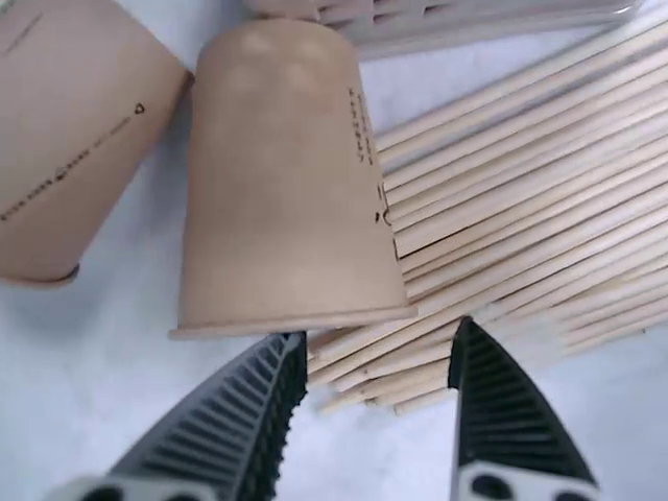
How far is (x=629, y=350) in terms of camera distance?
0.196 meters

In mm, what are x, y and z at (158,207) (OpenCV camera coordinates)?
(-77, -19, 205)

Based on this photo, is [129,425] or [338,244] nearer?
[338,244]

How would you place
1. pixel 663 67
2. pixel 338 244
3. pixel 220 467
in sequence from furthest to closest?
pixel 663 67 → pixel 338 244 → pixel 220 467

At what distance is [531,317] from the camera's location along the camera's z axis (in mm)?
197

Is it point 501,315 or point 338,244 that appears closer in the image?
point 338,244

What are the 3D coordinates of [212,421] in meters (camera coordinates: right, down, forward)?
(-0.024, 0.033, 0.092)

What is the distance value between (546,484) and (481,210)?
0.133m

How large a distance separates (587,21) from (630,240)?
3.39 inches

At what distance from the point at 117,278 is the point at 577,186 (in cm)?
19.8

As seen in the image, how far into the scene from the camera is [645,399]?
0.199 meters

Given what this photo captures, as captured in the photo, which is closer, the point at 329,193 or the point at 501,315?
the point at 329,193

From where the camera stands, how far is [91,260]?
0.691 ft

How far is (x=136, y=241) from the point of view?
208 millimetres

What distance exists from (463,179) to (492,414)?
0.385ft

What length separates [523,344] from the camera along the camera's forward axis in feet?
0.653

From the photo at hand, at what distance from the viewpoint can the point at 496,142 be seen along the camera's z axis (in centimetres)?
18.7

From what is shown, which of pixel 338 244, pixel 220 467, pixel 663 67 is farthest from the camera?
pixel 663 67

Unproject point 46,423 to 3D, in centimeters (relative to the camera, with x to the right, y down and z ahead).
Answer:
(-13.6, 8.1, 22.3)

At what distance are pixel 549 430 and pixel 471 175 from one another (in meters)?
0.123

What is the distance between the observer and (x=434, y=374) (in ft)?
0.665

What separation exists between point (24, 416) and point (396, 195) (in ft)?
0.664

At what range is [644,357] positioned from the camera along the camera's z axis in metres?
0.197
